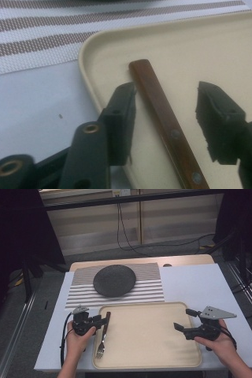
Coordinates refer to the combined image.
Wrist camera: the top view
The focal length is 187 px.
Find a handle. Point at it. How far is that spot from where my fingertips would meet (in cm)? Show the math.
Where the fingertips would meet: at (164, 98), depth: about 11.4 cm
Handle: at (159, 107), depth: about 12.7 cm
Ahead = object depth - fingertip depth = 12.7 - 11.4 = 1.3 cm
Right of the fingertips: about -0.2 cm
Down from the fingertips: about 0.7 cm
Distance = sqrt(ahead^2 + right^2 + down^2) = sqrt(1.3^2 + (-0.2)^2 + 0.7^2) = 1.5 cm
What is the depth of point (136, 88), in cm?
13.9
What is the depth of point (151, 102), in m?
0.127
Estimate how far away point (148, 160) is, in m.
0.114
